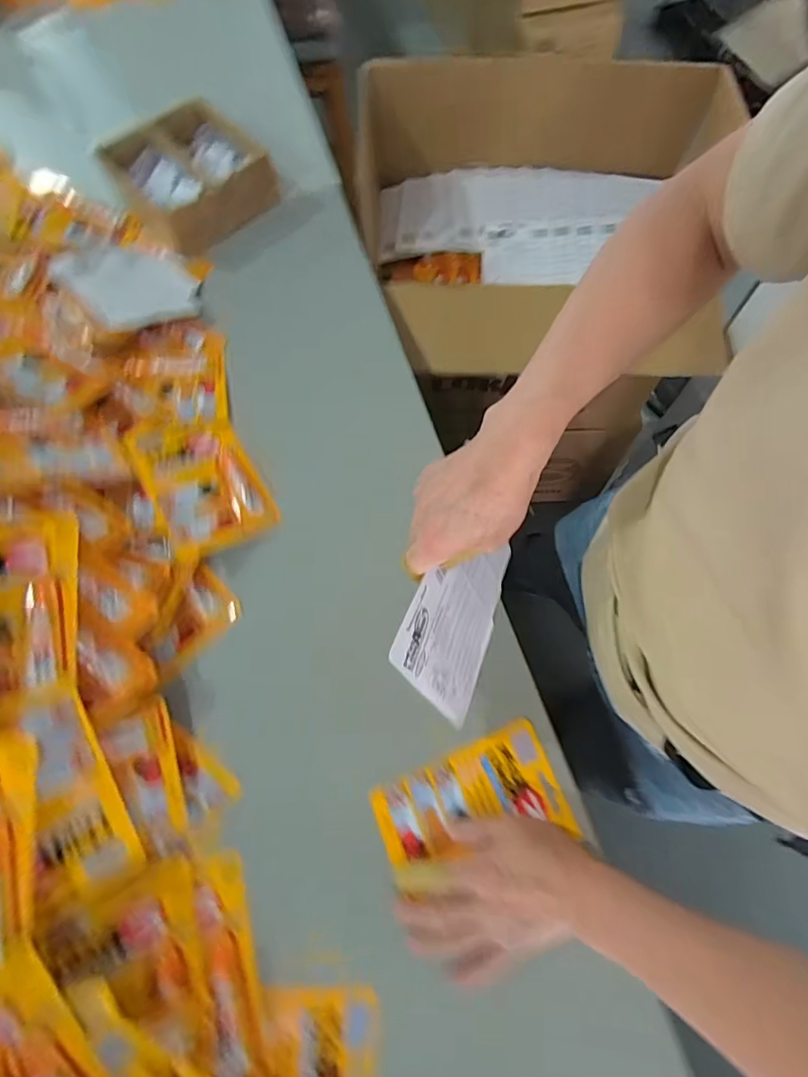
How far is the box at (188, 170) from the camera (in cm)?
70.0
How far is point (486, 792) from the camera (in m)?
0.442
